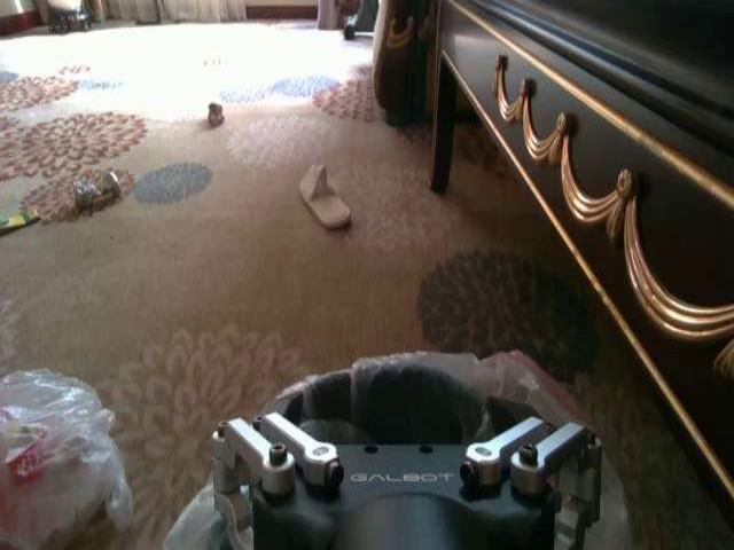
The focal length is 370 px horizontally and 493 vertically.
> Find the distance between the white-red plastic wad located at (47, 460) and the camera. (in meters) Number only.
0.429
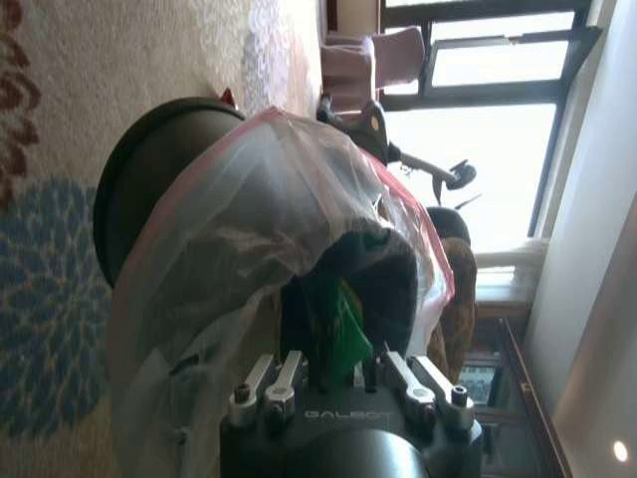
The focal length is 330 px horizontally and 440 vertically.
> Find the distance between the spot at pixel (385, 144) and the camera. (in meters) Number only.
2.490
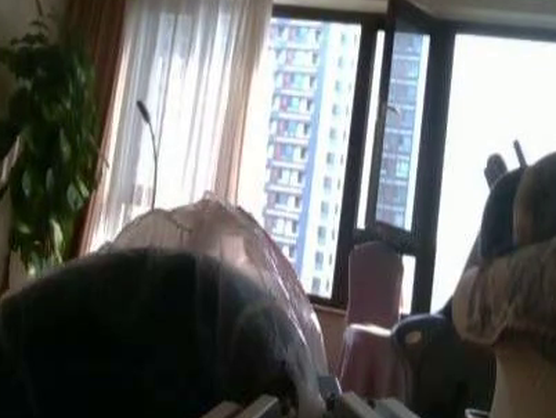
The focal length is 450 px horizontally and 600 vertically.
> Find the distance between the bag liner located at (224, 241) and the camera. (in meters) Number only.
0.249
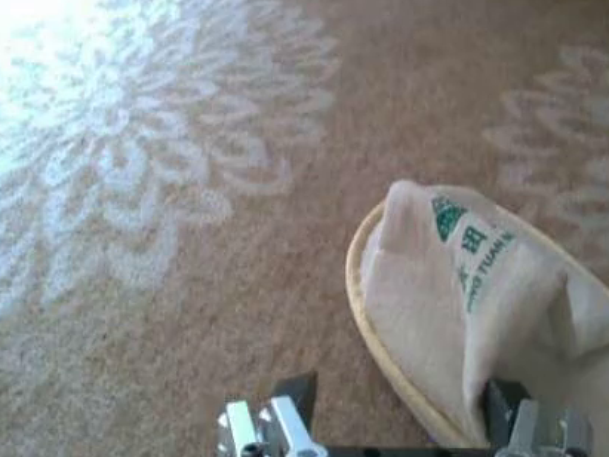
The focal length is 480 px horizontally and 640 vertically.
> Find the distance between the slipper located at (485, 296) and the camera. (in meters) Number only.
0.201
